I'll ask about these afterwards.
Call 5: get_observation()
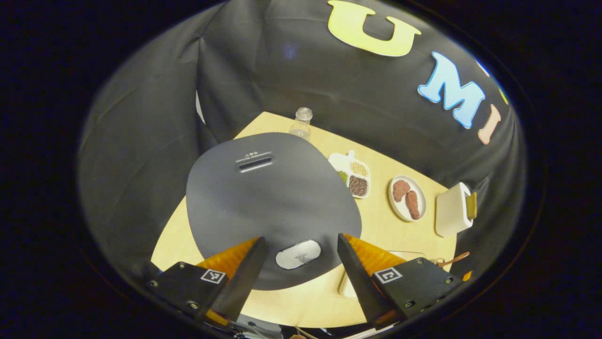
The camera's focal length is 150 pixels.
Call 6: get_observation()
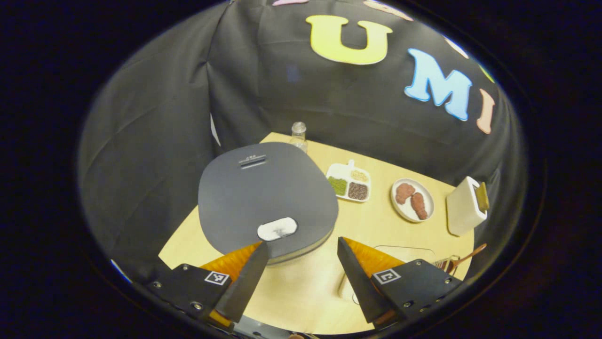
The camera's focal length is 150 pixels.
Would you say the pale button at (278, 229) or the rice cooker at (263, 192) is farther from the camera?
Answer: The rice cooker
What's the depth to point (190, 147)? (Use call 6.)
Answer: ~24.9 in
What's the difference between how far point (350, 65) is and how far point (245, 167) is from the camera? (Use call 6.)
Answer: ~5.1 in
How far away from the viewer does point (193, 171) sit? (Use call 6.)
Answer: ~27.5 in
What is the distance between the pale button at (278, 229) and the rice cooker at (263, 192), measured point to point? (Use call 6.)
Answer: ~3.0 in
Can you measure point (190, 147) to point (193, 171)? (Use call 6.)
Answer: ~6.4 in
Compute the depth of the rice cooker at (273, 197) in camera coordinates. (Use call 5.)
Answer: ~7.8 in
